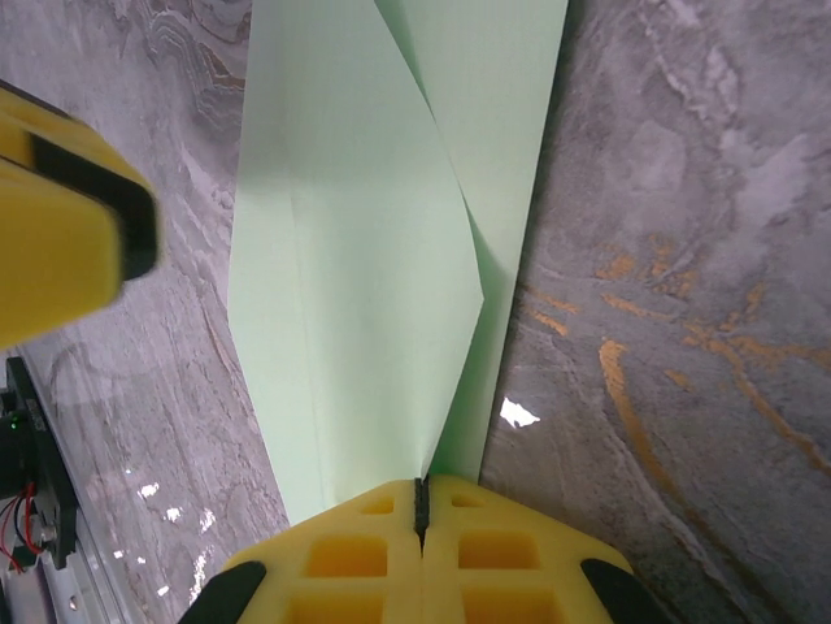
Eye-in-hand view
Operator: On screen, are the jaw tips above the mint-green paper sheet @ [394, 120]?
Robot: no
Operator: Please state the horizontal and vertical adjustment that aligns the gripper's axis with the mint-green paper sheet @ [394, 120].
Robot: left 0.5 cm, up 6.4 cm
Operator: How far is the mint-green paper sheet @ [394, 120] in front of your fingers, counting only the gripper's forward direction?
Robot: around 2.9 cm
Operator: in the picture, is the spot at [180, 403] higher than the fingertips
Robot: yes
